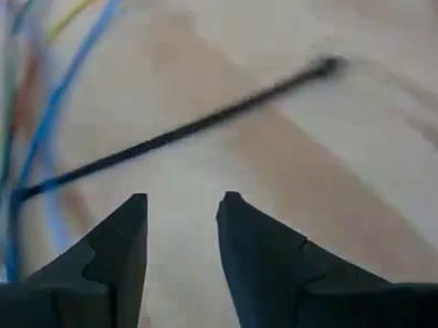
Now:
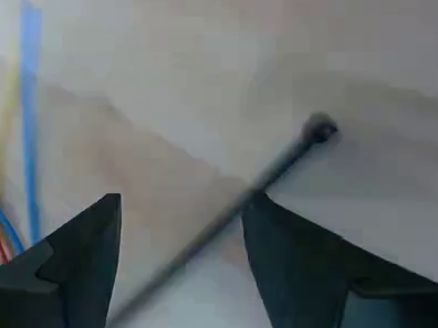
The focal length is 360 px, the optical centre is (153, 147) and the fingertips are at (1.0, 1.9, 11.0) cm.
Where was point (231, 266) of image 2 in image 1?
[223, 150]
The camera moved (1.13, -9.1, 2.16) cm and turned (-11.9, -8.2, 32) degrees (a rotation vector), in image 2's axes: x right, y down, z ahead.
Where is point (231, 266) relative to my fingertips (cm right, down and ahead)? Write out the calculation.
In image 1: (223, 150)
Lens distortion: small
Corrected for the turn = (223, 150) rotated by (11.9, 8.2, -32) degrees = (248, 21)
Parallax in y = 21 − 266 = -245 px
Pixels from centre = 21 − 147 = -126 px
Depth = (focal length × move down − pixels from centre × move ahead) / parallax = (360 × (-9.1) − (-126) × 2.16) / (-245) = (-3276 − (-272.16)) / (-245) = -3003.84 / (-245) = 12.3 cm
Right of the camera = (x − centre x) × depth / focal length = (231 − 153) × 12.3 / 360 = 2.7 cm
Down from the camera = (y − centre y) × depth / focal length = (266 − 147) × 12.3 / 360 = 4.1 cm
From the fingertips = (right, down, depth) − fingertips = (2.7, 4.1, 12.3) − (1.0, 1.9, 11.0) = (1.7, 2.2, 1.3) cm
Between the fingers? no
